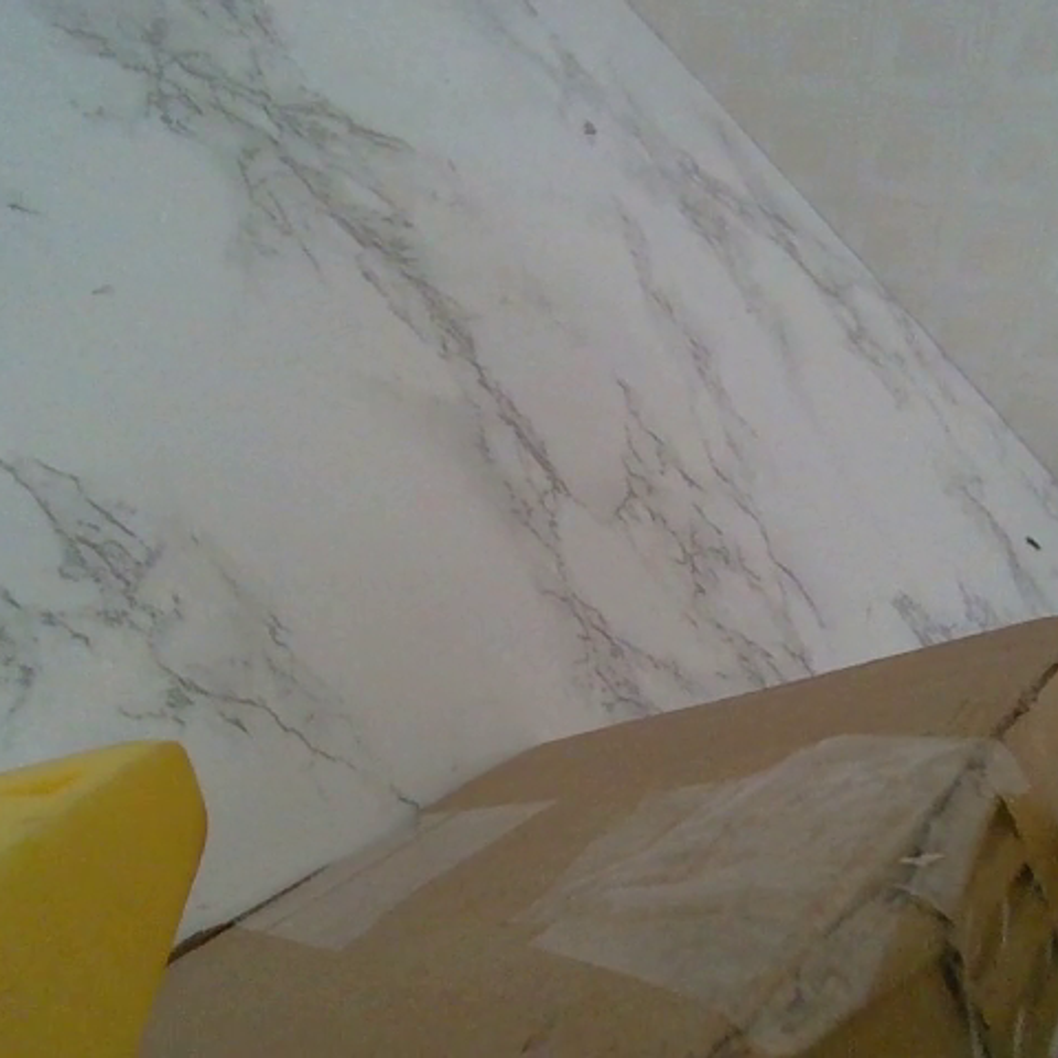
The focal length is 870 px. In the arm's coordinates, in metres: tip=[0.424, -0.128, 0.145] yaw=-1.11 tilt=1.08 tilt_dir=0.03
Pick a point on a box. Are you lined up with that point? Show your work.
Box: pixel (812, 865)
Spot straight below the gripper: (265, 842)
Offset right in the picture: about 0.009 m
Offset up in the picture: about -0.008 m
Picture right, in the arm's axes = (cos(yaw), sin(yaw)) = (cos(-1.11), sin(-1.11)) = (0.445, -0.896)
Picture up, in the arm's axes = (-sin(yaw), cos(yaw)) = (0.896, 0.445)
Move = offset right * picture right + offset up * picture up = 0.009 * (0.445, -0.896) + (-0.008) * (0.896, 0.445) = (-0.003, -0.012) m
New position = tip + move = (0.424, -0.128) + (-0.003, -0.012) = (0.421, -0.140) m
Distance to move = sqrt((-0.003)^2 + (-0.012)^2) = 0.012 m
Lined up (within 0.02 m)? 0.012 < 0.02, so yes
